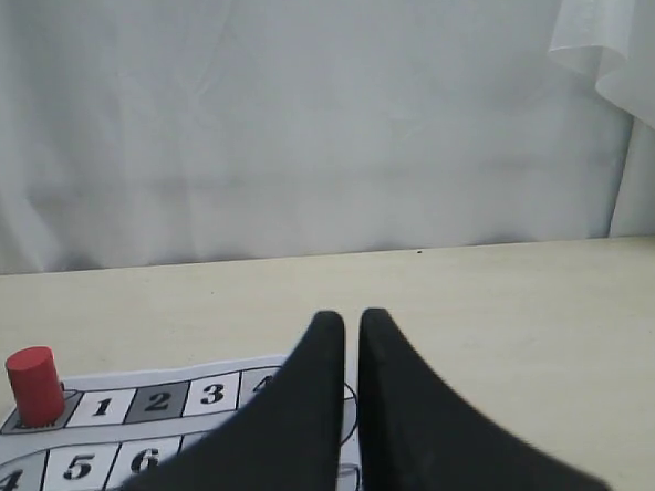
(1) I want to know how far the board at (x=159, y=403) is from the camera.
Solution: About 0.474 m from the camera.
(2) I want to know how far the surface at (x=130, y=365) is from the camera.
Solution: About 0.527 m from the camera.
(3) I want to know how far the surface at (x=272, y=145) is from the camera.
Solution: About 0.677 m from the camera.
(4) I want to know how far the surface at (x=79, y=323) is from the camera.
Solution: About 0.607 m from the camera.
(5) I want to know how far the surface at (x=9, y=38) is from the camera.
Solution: About 0.612 m from the camera.
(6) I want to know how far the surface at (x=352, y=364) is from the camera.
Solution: About 0.504 m from the camera.
